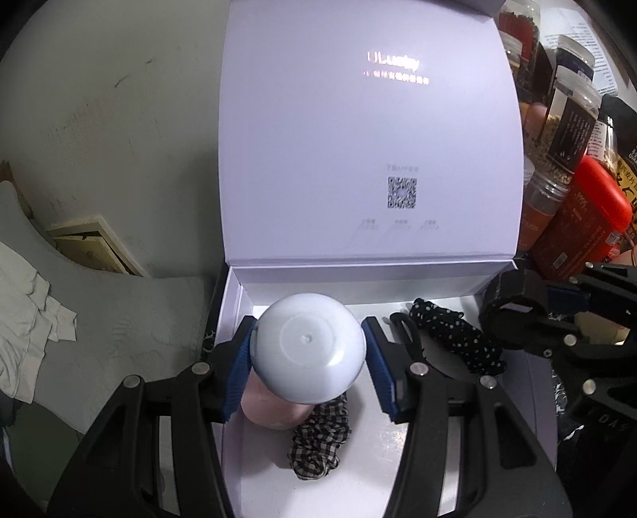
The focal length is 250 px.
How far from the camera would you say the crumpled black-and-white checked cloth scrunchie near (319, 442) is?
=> 112 mm.
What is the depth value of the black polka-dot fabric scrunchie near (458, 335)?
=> 148 mm or so.
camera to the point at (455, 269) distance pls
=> Roughly 157 mm from the viewpoint.
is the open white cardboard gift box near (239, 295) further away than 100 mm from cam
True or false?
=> true
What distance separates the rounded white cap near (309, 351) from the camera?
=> It's roughly 86 mm from the lens.
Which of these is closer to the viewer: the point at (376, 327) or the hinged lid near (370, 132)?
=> That's the point at (376, 327).
